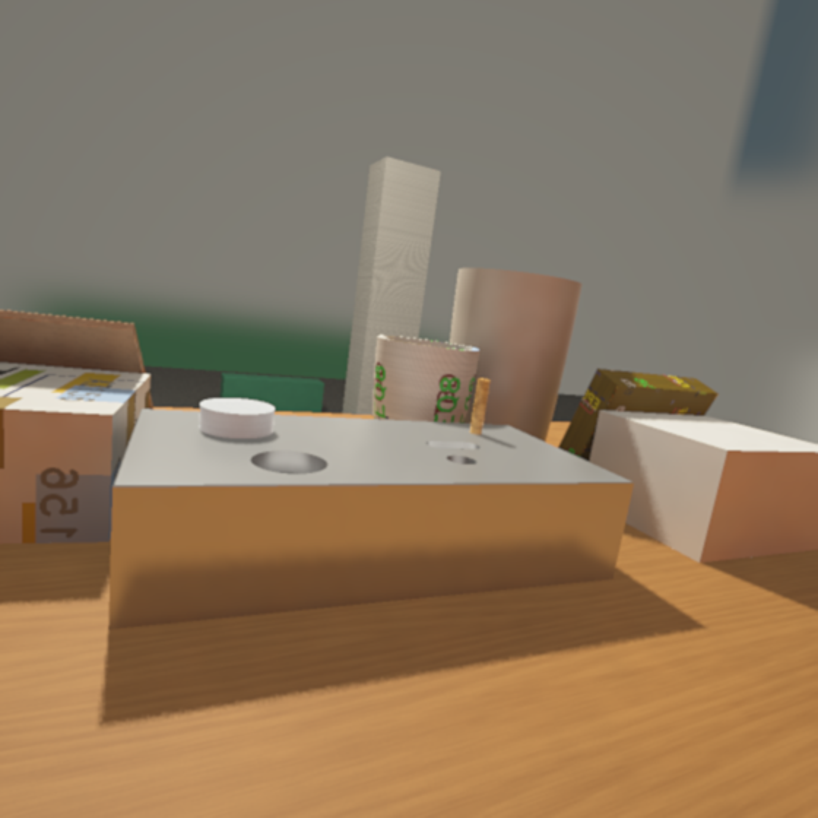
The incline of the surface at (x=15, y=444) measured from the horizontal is 90°.
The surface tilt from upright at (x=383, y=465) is 90°.
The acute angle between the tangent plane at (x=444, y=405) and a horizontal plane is 85°.
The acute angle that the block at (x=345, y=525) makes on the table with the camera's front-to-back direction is 66°.
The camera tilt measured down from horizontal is 10°.
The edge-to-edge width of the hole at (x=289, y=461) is 3 cm.
